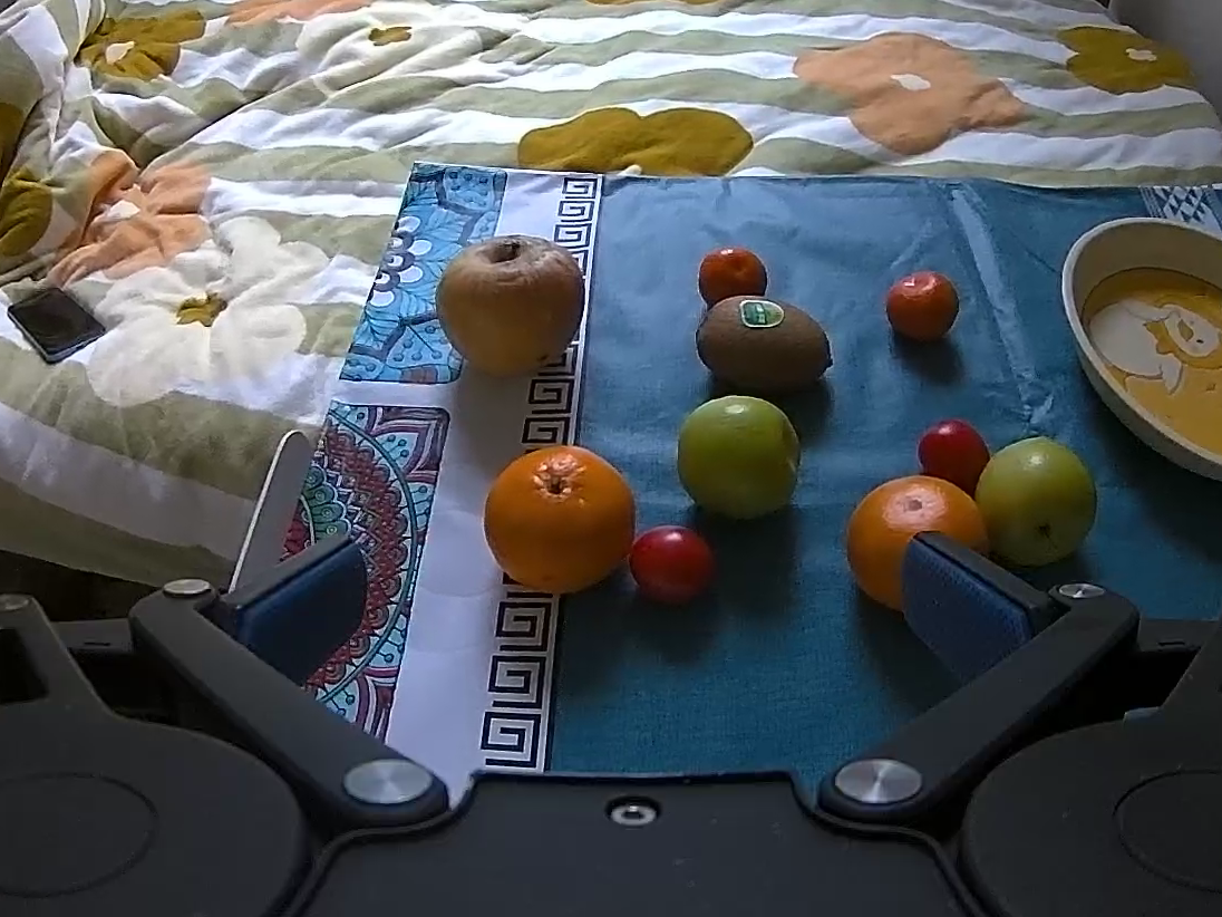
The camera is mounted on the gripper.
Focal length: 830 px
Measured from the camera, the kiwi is 39.2 cm away.
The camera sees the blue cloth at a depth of 48.6 cm.
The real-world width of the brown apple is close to 7.1 cm.
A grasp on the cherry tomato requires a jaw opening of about 3.5 cm.
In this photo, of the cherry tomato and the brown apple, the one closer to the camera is the cherry tomato.
